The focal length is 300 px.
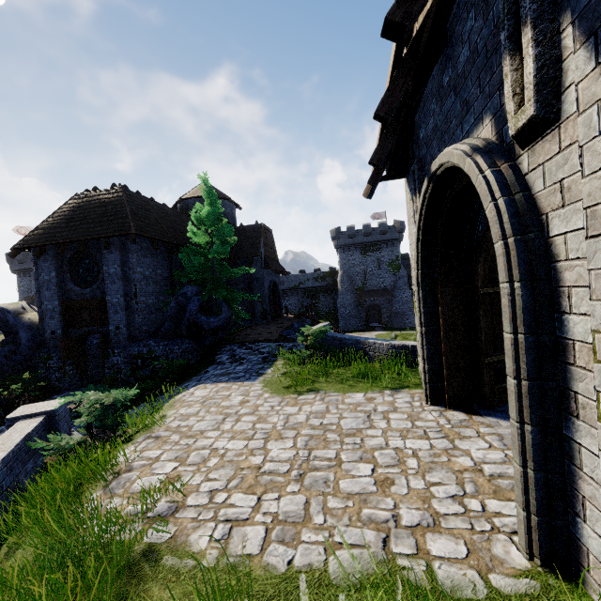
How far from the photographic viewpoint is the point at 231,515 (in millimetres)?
3258

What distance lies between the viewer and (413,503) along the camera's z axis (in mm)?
3172

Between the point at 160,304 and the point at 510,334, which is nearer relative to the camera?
the point at 510,334

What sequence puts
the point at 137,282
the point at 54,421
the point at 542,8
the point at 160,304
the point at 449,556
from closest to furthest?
the point at 542,8 → the point at 449,556 → the point at 54,421 → the point at 137,282 → the point at 160,304

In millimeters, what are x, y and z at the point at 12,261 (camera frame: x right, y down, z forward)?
(-45586, -6172, 47594)

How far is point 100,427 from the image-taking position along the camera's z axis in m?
6.43

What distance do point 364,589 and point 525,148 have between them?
369 centimetres

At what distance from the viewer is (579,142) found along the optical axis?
182cm

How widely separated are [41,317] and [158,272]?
6.34m

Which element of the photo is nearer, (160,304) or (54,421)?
(54,421)

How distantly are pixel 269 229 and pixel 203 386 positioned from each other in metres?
23.0

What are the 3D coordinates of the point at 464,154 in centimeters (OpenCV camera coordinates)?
(165, -147, 302)

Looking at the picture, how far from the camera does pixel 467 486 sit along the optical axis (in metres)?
3.36

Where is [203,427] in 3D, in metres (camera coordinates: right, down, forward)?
(-1.81, 2.37, 5.60)

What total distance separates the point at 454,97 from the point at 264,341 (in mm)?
13471

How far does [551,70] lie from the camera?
6.62ft

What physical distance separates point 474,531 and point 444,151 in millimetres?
3980

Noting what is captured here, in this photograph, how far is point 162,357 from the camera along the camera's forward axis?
14234 mm

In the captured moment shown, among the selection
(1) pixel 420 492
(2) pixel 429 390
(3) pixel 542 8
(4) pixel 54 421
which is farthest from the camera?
(4) pixel 54 421

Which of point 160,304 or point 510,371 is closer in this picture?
point 510,371

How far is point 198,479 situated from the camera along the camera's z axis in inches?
156

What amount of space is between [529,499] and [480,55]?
4134mm

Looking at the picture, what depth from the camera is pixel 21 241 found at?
15.7m
